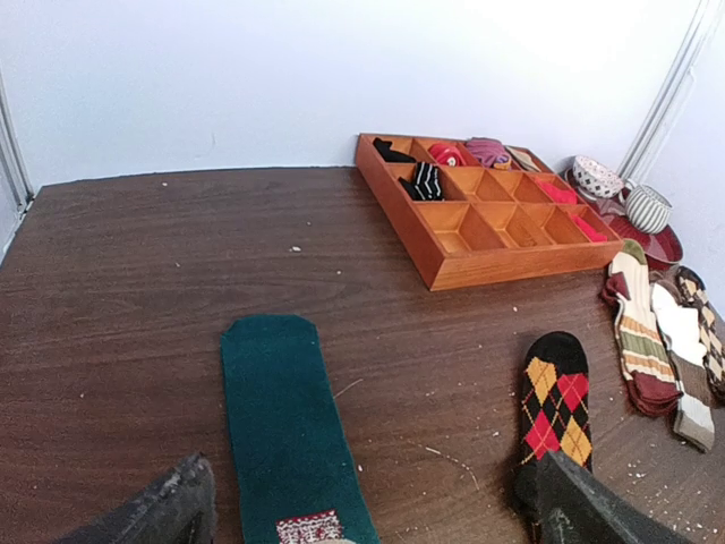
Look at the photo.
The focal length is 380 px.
Is the spot at pixel (x=99, y=37) set back farther from the camera than the dark teal sock @ (x=283, y=425)? yes
Tell me the distance from the viewpoint to the spot at pixel (x=593, y=294). [millimetres] 462
Give me the range from the camera to the spot at pixel (x=361, y=278). [millimetres] 394
Looking at this photo, what's the depth of the spot at pixel (x=441, y=23) (millimetres)? 438
Guess how far the spot at pixel (x=335, y=62) is from the lens. [millimetres] 445
